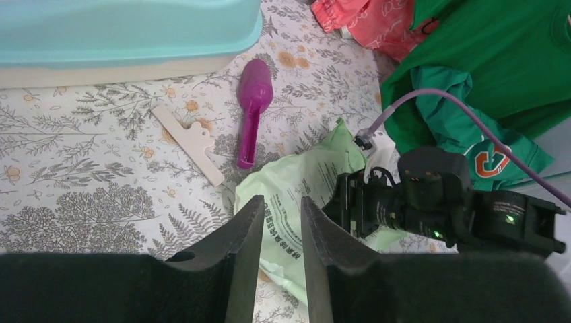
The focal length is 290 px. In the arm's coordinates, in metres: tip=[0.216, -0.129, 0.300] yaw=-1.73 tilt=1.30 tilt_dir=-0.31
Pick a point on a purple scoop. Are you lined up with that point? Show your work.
Purple scoop: pixel (254, 87)
Where the gripper would land if it went straight down: (183, 251)
Gap right in the image ≈ 0.074 m
Gap up in the image ≈ 0.266 m
Image right, in the arm's axes = (cos(yaw), sin(yaw)) = (cos(-1.73), sin(-1.73)) = (-0.159, -0.987)
Image up, in the arm's axes = (-sin(yaw), cos(yaw)) = (0.987, -0.159)
Move = gap right * image right + gap up * image up = 0.074 * (-0.159, -0.987) + 0.266 * (0.987, -0.159) = (0.251, -0.115) m
New position = tip + move = (0.216, -0.129) + (0.251, -0.115) = (0.467, -0.244) m
Length of the move = sqrt(0.251^2 + (-0.115)^2) = 0.276 m
Lined up (within 0.02 m)? 0.276 >= 0.02, so no
